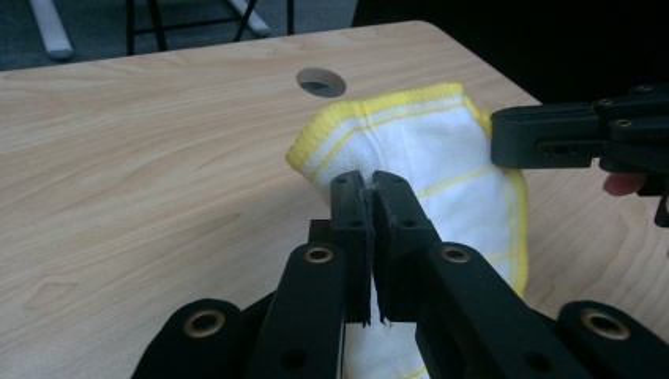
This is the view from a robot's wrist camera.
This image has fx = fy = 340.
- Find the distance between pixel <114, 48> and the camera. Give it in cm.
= 125
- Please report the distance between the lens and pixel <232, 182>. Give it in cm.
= 24
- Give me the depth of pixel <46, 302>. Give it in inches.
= 7
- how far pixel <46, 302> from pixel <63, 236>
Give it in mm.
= 38
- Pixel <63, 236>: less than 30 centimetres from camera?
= Yes.
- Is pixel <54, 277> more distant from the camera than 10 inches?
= No.
